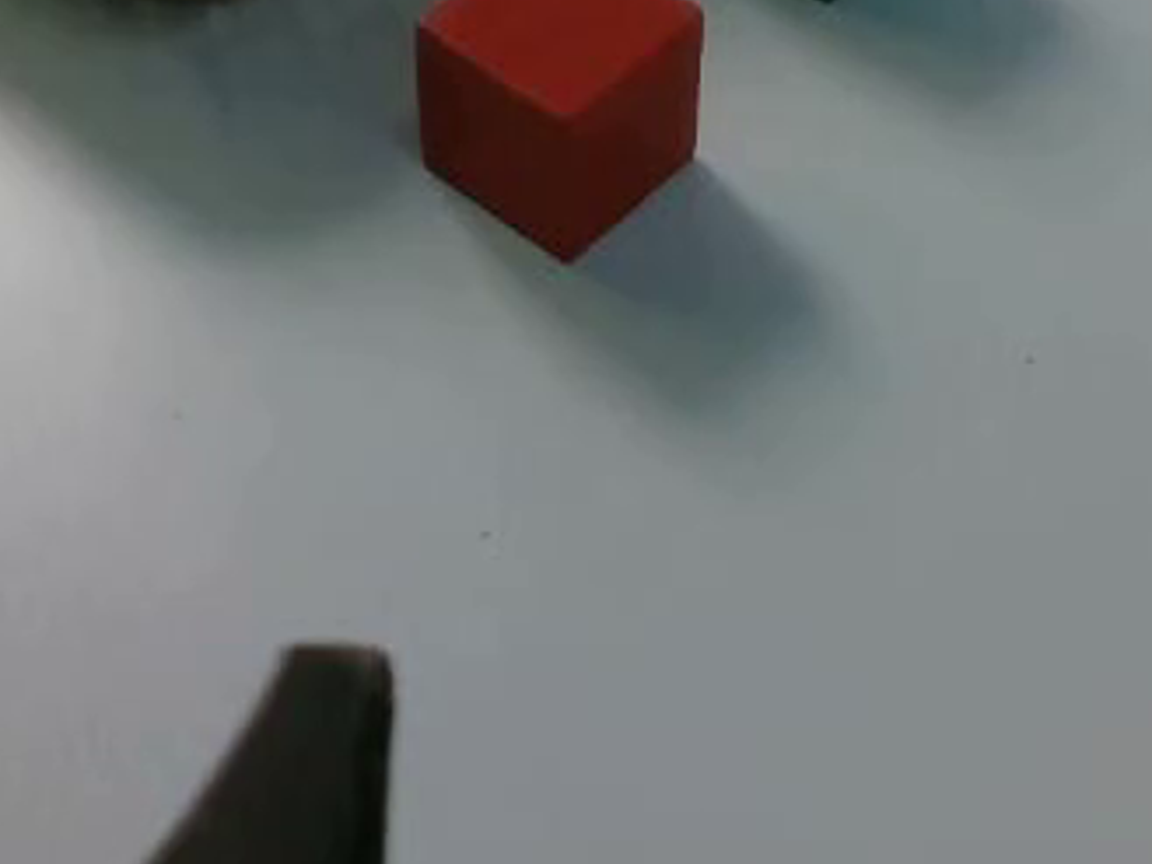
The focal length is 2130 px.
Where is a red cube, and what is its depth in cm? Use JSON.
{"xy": [558, 71], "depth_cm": 48.8}
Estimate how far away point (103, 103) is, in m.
0.56
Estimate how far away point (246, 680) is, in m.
0.44
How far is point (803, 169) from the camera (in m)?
0.53
